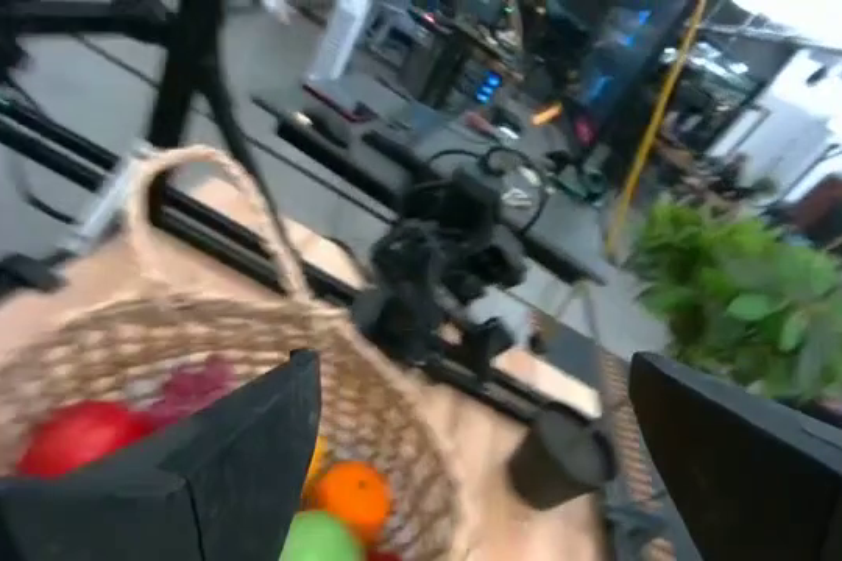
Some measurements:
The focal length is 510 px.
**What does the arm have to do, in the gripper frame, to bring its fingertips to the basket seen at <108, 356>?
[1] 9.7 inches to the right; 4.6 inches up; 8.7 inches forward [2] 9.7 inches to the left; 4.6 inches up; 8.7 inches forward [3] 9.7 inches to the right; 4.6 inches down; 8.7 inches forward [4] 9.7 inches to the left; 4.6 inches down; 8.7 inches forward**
4

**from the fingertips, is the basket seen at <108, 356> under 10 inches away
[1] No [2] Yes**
1

